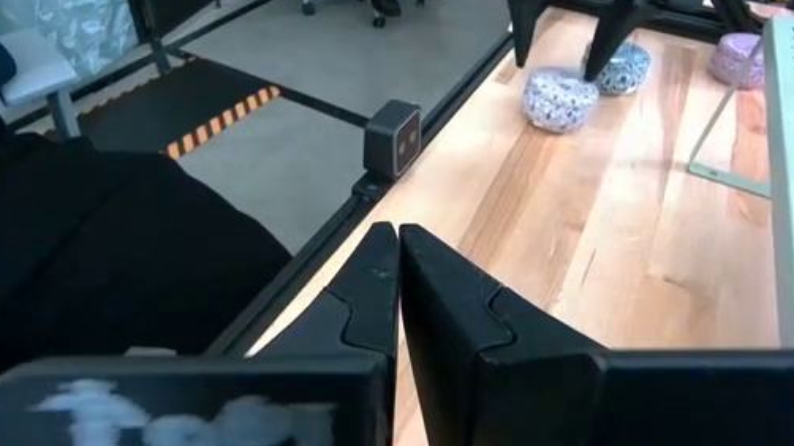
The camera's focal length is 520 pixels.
The squat round holder at (559,95) is roughly 58 mm across.
The actual distance between the squat round holder at (559,95) and the purple patterned holder at (734,48) is close to 241 mm.
Checking the squat round holder at (559,95) against the purple patterned holder at (734,48), the one with less depth is the squat round holder.
